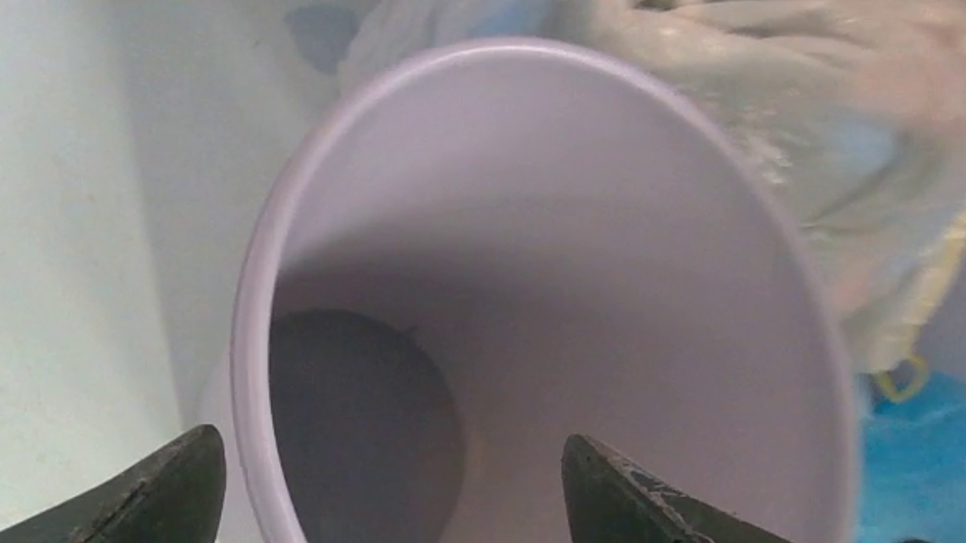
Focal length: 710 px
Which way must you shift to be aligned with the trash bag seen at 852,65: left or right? Right.
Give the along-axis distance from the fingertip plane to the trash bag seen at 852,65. Approximately 10.4 inches.
